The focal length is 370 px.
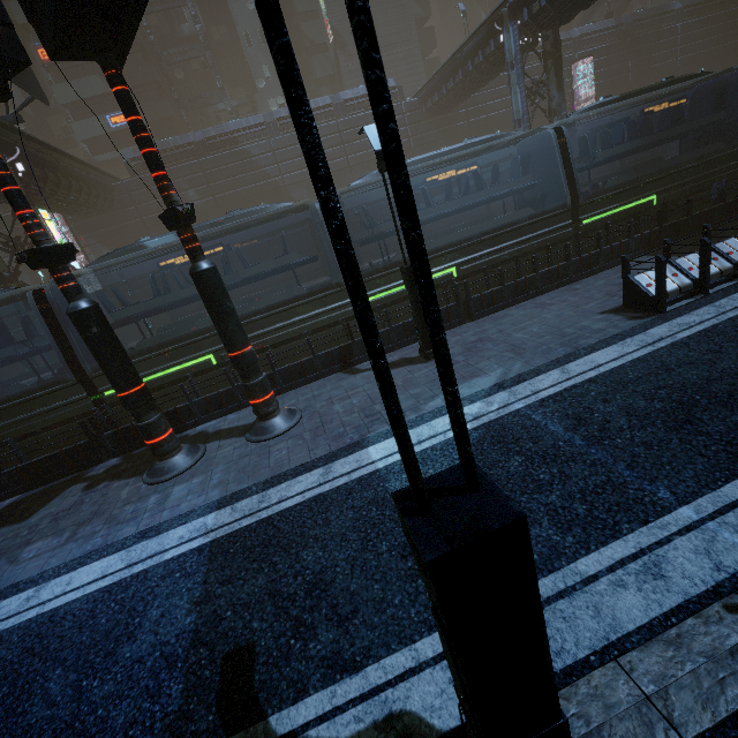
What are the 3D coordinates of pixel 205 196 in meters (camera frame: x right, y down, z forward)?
(-13.56, -14.32, 30.66)

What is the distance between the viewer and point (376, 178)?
11938 millimetres

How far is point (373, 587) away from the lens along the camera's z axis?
14.0 feet

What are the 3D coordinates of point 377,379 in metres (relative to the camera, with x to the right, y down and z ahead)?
(0.03, 0.04, 1.46)

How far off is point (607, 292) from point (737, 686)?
32.2 feet

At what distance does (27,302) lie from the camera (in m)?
19.2

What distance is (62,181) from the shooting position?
69.5 ft

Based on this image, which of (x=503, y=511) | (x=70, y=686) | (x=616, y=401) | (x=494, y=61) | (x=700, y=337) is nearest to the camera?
(x=503, y=511)

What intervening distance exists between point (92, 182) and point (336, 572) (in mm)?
31877

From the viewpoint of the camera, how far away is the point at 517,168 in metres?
12.6

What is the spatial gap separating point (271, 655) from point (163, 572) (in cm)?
260

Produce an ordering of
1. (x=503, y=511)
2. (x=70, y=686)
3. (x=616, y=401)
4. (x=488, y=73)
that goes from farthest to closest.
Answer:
(x=488, y=73)
(x=616, y=401)
(x=70, y=686)
(x=503, y=511)

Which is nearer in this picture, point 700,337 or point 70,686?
point 70,686

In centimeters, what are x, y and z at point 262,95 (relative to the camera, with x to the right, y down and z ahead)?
(-1155, -2966, 3997)

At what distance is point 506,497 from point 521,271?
40.1ft

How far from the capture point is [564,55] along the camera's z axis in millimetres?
34969

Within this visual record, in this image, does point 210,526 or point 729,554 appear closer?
point 729,554

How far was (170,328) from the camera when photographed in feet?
42.7

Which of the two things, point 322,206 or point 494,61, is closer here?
point 322,206

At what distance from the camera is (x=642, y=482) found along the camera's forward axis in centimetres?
448

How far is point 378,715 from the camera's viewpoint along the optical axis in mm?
3164

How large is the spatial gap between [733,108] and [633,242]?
8089mm

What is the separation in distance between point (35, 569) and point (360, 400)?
6739 mm
